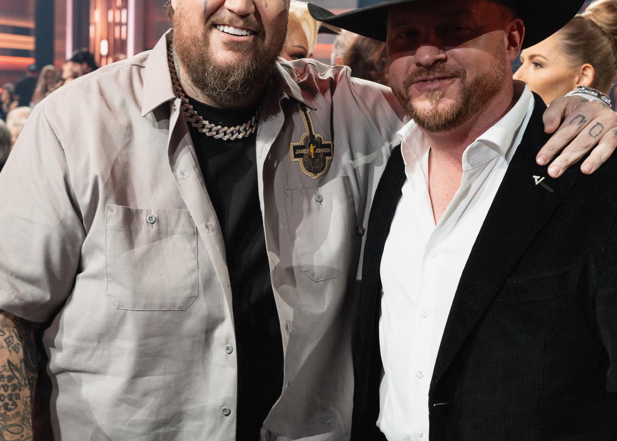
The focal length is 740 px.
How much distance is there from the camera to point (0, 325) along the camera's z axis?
1540 millimetres

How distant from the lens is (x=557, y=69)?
231 cm

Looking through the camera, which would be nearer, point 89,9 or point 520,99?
point 520,99

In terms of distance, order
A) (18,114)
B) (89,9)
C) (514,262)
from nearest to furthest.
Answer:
1. (514,262)
2. (18,114)
3. (89,9)

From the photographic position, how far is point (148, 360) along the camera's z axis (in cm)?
153

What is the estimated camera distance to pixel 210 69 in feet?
5.20

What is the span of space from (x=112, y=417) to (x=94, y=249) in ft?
1.17

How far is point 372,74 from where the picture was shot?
316 centimetres

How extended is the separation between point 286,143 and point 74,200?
481 mm

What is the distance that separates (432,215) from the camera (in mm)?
1550

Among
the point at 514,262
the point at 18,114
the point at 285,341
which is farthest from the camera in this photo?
the point at 18,114

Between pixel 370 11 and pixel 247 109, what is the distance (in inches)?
14.2

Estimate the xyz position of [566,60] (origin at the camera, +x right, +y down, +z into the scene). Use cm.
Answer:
(81, -50, 230)

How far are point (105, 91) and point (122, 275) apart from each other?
402mm

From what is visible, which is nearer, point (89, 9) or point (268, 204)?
point (268, 204)

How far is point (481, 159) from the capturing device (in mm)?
1475

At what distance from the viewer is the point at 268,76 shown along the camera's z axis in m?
1.65

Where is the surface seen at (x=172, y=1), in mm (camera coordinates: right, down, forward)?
(-310, -501, 1683)

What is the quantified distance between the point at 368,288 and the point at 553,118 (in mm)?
532

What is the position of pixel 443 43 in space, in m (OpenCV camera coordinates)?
(0.28, -0.36, 1.50)

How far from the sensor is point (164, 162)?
1.57 metres

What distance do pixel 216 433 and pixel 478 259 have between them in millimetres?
664
